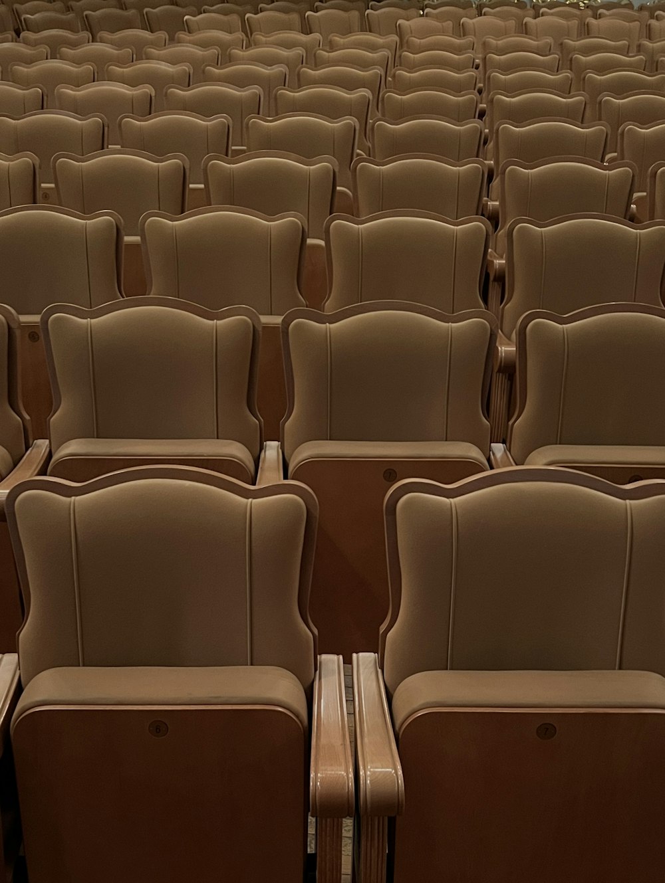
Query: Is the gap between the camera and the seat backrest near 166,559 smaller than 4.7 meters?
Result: yes
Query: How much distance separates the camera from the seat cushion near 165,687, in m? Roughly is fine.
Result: That's 2.51 meters.
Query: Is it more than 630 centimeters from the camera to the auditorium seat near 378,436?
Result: no
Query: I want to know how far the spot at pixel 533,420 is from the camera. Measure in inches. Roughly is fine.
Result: Roughly 138 inches.
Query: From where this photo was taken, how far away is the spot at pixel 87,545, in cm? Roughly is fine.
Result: Somewhere near 264 centimeters.
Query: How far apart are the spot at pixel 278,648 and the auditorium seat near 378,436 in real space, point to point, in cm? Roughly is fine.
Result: Straight line: 90 centimeters.
